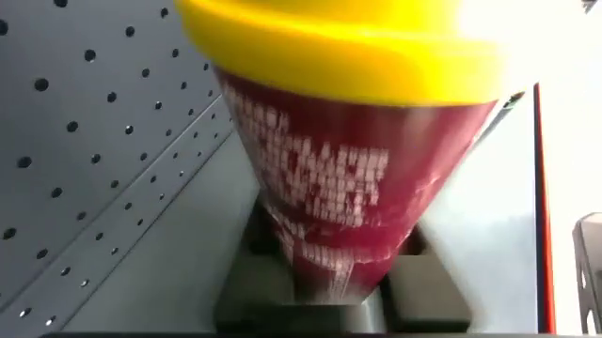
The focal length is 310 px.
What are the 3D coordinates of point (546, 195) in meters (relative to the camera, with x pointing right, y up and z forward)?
(0.224, -0.017, 0.284)

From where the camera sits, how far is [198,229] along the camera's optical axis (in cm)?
24.0

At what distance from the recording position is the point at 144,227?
231 millimetres

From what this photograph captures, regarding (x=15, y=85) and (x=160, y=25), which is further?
(x=160, y=25)

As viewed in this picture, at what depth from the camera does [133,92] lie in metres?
0.18

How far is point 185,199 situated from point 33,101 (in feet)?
0.44

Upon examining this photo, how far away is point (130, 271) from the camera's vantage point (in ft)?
0.71

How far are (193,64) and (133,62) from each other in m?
0.05

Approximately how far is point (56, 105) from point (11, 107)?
0.02 meters

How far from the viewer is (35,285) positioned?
0.17 meters

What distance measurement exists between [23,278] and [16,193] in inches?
1.94

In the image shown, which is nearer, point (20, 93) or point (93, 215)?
point (20, 93)

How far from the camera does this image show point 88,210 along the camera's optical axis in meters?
0.18

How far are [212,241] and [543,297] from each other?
246 millimetres

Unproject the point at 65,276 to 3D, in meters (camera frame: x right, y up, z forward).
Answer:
(-0.140, -0.059, 0.181)

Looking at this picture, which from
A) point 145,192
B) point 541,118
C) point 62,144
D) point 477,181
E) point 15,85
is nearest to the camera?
point 15,85

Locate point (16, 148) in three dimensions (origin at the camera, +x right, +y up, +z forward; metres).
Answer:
(-0.125, 0.012, 0.133)

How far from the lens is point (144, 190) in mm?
219

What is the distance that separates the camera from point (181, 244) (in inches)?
9.10

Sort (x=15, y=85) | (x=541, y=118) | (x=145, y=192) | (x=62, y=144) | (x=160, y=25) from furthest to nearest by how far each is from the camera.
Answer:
(x=541, y=118) → (x=145, y=192) → (x=160, y=25) → (x=62, y=144) → (x=15, y=85)

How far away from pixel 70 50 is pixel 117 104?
0.04 meters

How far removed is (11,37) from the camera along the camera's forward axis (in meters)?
0.12

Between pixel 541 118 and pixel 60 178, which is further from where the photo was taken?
pixel 541 118
